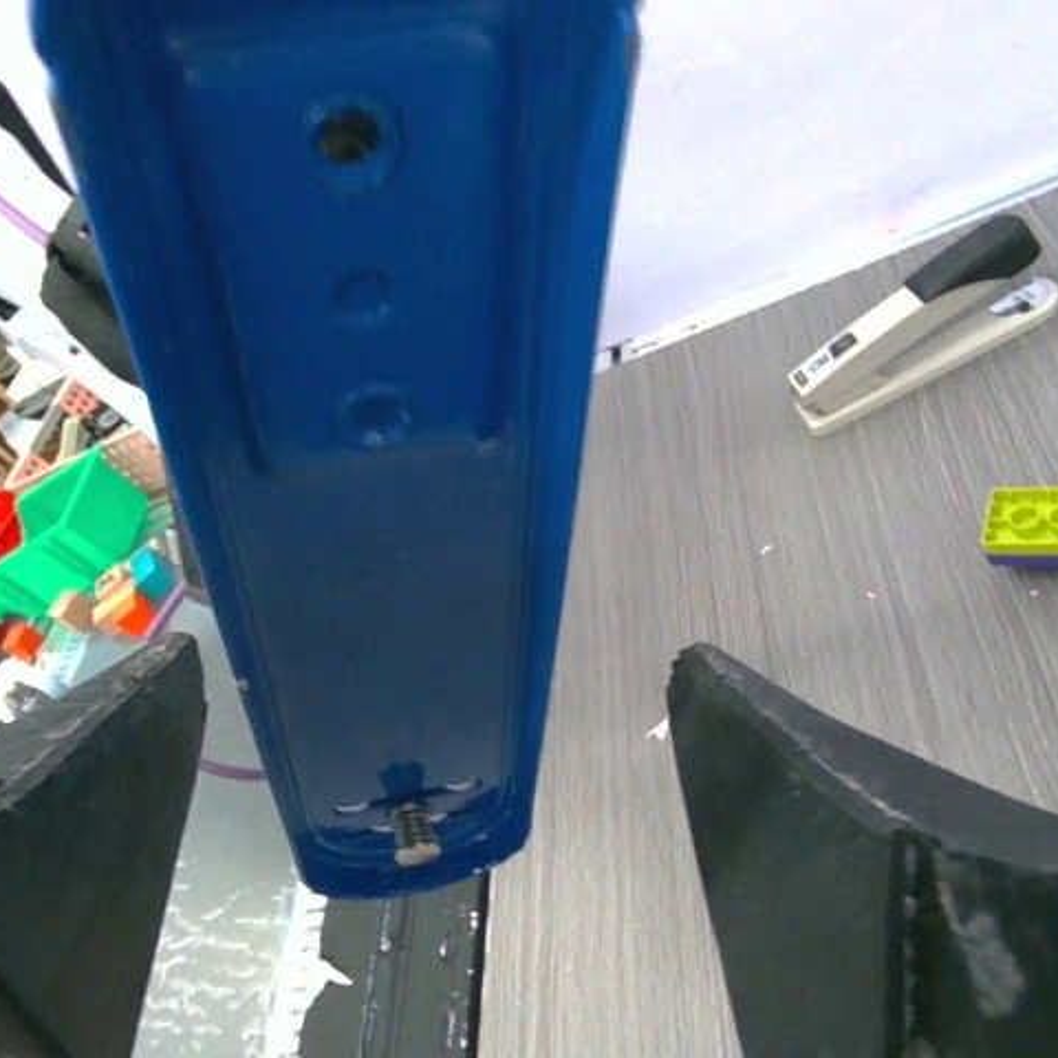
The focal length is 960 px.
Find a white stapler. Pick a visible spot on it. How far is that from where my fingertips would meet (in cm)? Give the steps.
Where the fingertips would meet: pixel (434, 656), depth ≈ 14.9 cm
White stapler: pixel (962, 307), depth ≈ 52.7 cm
Forward = object depth - fingertip depth = 52.7 - 14.9 = 37.8 cm
Right of the fingertips ≈ 28.6 cm
Down from the fingertips ≈ -14.8 cm
Total distance = sqrt(forward^2 + right^2 + down^2) = sqrt(37.8^2 + 28.6^2 + (-14.8)^2) = 49.7 cm
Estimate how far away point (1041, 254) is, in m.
0.561
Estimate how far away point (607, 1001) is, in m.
0.432
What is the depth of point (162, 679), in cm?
12.5
